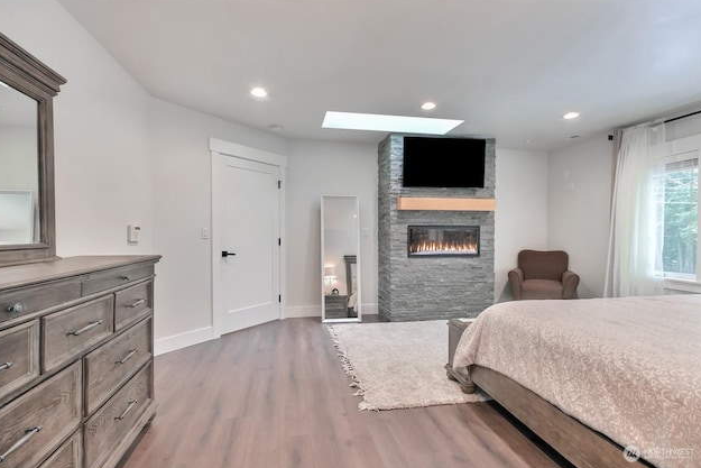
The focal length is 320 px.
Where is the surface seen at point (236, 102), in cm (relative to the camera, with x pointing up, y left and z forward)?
(126, 111, 306)

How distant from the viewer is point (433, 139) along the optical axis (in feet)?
13.5

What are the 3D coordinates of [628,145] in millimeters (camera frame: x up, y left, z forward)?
(1031, -3235, 3746)

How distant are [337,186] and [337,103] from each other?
5.01 ft

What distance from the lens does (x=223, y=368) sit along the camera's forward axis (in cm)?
265

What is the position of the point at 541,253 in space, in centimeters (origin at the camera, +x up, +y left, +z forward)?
(-28, -281, 474)

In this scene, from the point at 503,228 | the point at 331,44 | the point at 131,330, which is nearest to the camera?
the point at 131,330

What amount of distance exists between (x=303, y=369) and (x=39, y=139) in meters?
2.25

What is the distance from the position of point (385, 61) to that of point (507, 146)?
10.6ft

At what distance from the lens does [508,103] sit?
3131mm

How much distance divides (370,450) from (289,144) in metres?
3.70

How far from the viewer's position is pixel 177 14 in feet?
5.95

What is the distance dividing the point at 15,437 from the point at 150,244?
7.29 feet

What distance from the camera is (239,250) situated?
372cm

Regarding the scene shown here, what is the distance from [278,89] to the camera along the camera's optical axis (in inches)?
109

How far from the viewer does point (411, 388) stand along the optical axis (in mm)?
2309

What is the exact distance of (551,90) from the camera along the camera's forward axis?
2.81m

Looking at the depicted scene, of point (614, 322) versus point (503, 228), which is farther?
point (503, 228)

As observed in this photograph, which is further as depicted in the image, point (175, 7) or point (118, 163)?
point (118, 163)

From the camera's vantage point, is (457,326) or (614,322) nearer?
(614,322)

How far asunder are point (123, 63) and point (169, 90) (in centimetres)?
45

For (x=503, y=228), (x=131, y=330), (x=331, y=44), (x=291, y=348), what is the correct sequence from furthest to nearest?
(x=503, y=228)
(x=291, y=348)
(x=331, y=44)
(x=131, y=330)

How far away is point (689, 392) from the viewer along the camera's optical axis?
1.05 m
